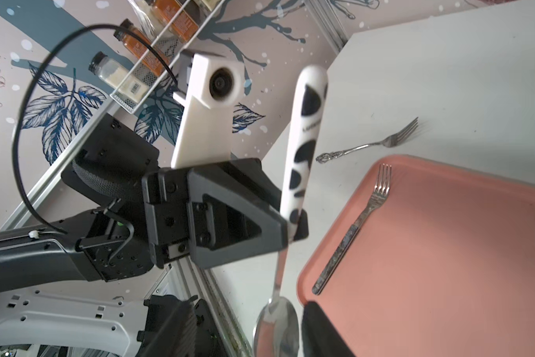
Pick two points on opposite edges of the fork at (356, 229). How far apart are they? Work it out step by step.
True size ≈ 18.9 cm
Edges: (331, 275), (391, 167)
Apparent size = √((391 − 331)² + (275 − 167)²) = 124 px
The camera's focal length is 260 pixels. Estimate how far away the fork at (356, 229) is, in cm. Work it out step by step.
Distance = focal length × true size / apparent size = 260 × 18.9 / 124 = 39.6 cm
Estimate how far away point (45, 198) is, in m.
0.571
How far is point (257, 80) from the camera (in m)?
0.745
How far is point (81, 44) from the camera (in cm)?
55.0
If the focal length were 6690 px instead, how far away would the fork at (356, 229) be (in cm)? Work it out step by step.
Distance = focal length × true size / apparent size = 6690 × 18.9 / 124 = 1019.7 cm
